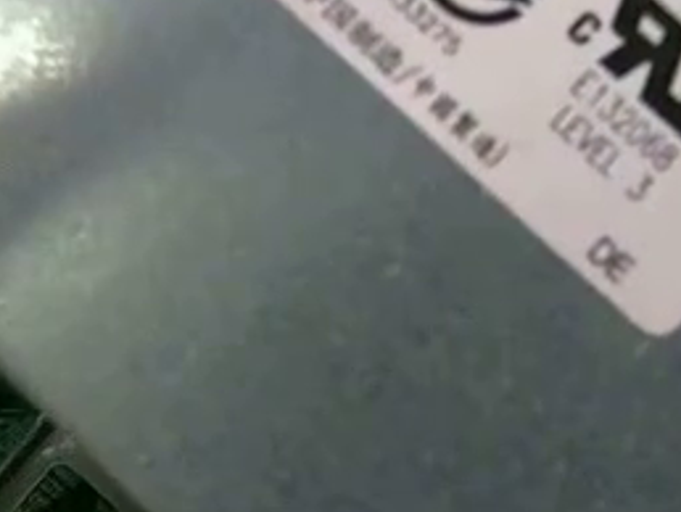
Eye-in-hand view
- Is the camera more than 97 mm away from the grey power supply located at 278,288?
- No
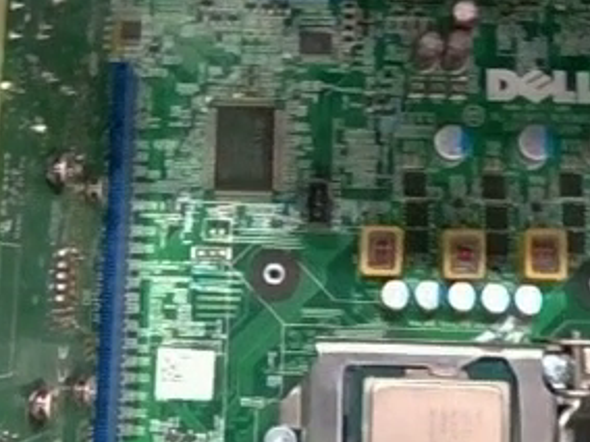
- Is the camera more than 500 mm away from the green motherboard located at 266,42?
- No
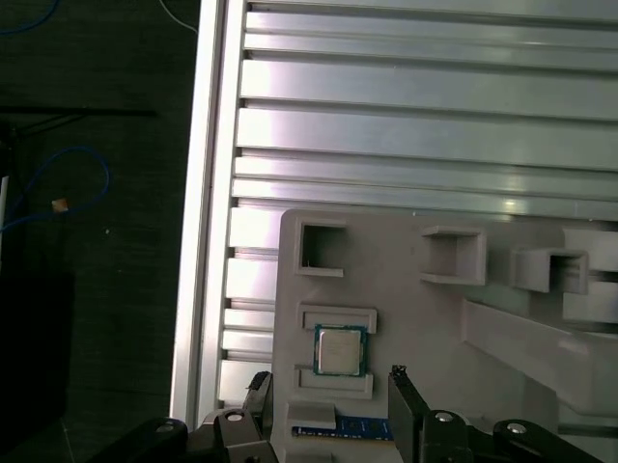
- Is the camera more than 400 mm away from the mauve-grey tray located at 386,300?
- No
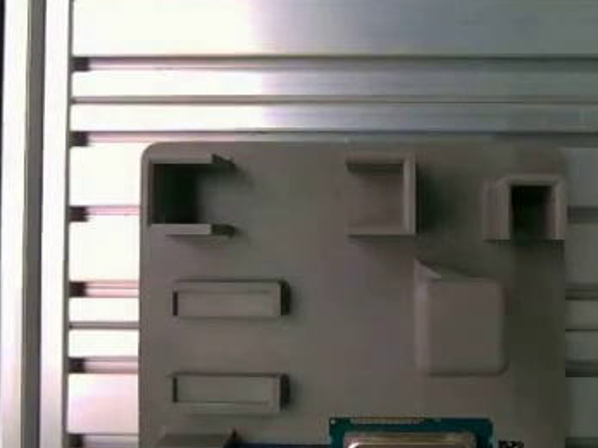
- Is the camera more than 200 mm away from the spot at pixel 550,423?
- Yes
